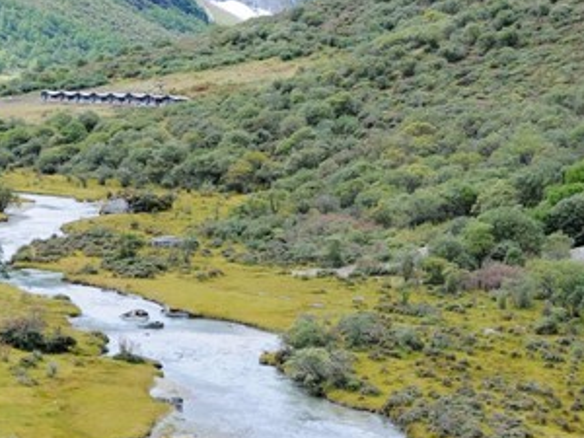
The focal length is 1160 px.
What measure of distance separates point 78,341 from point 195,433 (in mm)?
17236

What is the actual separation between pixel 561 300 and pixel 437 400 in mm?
21909

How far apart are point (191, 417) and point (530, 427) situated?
54.3 ft

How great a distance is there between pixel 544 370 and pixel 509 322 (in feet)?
37.5

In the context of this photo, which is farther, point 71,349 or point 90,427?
point 71,349

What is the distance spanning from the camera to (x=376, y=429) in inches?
2277

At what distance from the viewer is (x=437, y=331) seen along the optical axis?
74.1 metres

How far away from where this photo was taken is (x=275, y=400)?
61614mm

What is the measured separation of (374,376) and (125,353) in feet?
48.3

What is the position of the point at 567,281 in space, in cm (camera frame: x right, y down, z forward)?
(1856, 417, 7845)

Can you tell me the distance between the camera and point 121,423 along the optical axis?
56185 millimetres

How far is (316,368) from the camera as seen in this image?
64403 millimetres

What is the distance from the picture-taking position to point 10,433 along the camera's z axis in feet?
173

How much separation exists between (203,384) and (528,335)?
22111 millimetres

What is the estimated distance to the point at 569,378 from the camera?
2544 inches

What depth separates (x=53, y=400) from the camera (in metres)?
59.4

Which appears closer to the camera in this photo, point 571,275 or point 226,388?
point 226,388

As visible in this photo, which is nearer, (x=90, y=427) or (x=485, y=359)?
(x=90, y=427)

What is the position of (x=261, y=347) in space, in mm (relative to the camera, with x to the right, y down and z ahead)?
(-1898, 8039, 73193)

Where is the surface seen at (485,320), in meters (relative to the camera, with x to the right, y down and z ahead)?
(12.98, 6.76, 78.19)

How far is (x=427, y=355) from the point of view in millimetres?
69838
